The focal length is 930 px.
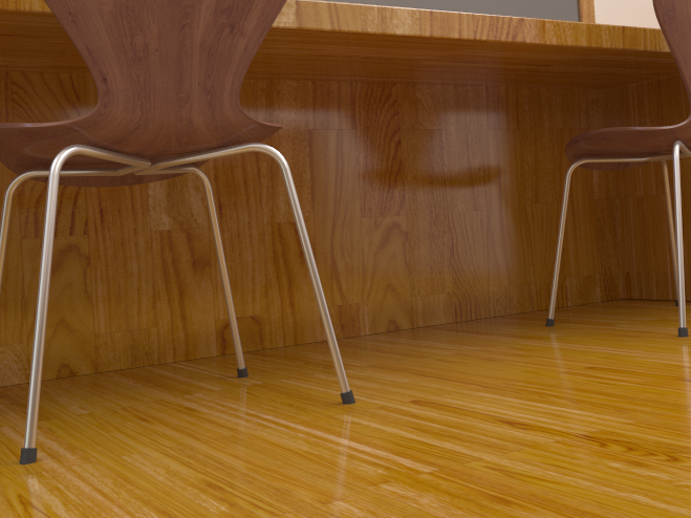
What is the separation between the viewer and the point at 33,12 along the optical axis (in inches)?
50.4

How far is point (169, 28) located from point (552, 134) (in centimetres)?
137

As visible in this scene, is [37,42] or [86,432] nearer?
[86,432]

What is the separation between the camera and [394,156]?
6.85 ft

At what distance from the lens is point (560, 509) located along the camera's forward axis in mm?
739

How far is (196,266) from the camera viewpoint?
186 cm

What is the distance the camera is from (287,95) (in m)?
1.96

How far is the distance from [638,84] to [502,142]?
1.32 feet

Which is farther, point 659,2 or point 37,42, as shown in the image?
point 659,2

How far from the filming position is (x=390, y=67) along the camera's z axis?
1879 mm

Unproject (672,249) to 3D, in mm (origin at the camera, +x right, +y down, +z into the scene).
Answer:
(762, -22, 2123)

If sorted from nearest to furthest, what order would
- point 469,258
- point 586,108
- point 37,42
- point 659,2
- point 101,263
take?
point 37,42 → point 659,2 → point 101,263 → point 469,258 → point 586,108

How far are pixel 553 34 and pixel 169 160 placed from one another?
2.76ft

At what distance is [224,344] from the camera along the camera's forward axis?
1891 millimetres

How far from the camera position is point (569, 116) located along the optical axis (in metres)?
2.35

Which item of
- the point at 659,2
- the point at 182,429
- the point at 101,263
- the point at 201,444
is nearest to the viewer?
the point at 201,444

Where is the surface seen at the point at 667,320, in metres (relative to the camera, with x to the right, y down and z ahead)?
(0.67, 0.13, 1.90)

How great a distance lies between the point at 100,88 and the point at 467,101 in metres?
1.21

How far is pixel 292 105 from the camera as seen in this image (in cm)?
197

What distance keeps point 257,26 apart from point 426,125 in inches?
37.5

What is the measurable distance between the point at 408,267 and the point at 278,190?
0.36m

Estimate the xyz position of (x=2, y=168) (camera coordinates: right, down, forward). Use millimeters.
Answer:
(-608, -162, 1691)

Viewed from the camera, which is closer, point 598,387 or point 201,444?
point 201,444
